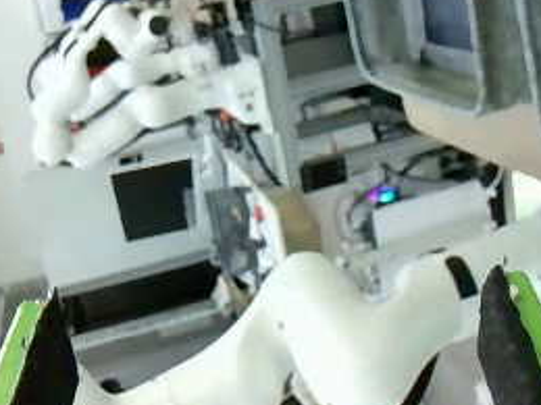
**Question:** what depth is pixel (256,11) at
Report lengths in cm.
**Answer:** approx. 221.4 cm

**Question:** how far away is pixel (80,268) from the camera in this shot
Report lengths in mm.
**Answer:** approx. 6735 mm

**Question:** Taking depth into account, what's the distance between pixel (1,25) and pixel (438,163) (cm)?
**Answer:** approx. 452.3 cm

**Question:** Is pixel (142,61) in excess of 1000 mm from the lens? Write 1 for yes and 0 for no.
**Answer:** 1

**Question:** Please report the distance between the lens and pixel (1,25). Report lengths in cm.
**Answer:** approx. 610.2 cm

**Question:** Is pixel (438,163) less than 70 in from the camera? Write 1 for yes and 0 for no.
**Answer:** 0

